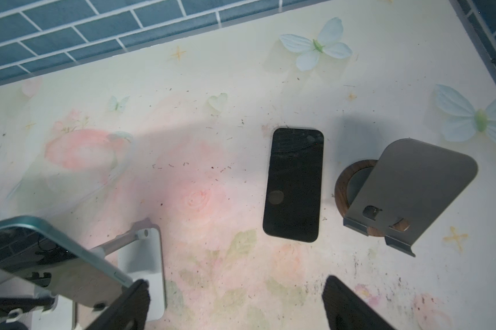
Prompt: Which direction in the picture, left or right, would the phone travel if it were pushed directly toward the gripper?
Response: left

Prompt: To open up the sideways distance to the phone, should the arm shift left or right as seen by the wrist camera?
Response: left

